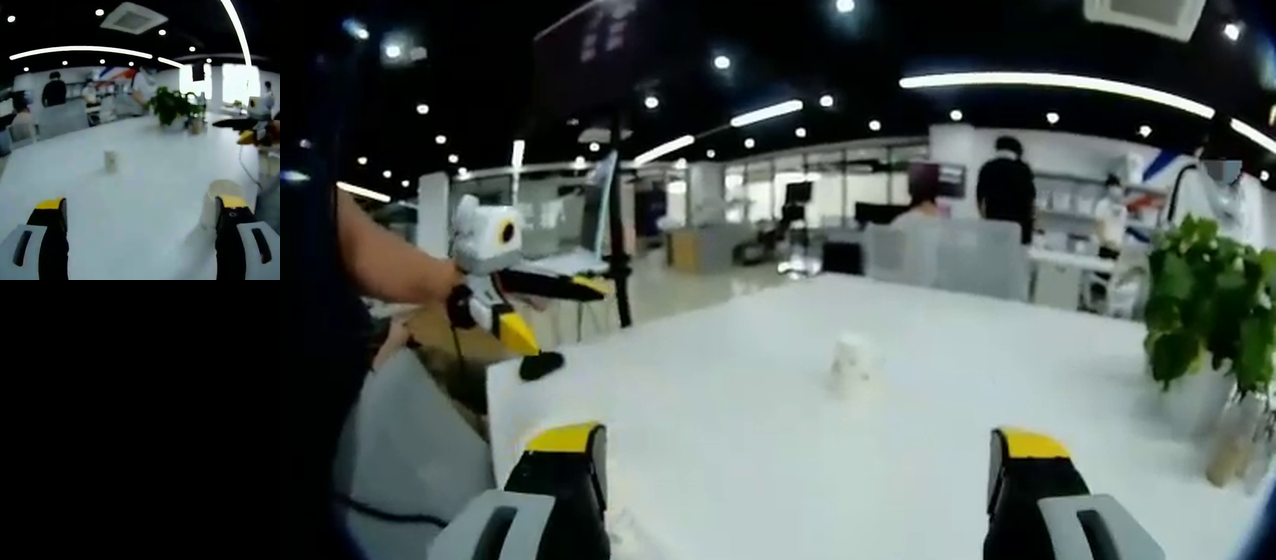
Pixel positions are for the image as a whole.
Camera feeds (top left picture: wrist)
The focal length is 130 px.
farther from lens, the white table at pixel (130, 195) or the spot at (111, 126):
spot at (111, 126)
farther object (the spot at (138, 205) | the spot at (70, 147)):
spot at (70, 147)
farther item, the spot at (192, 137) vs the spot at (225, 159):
spot at (192, 137)
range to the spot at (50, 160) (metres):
0.515
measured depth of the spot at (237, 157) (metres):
0.468
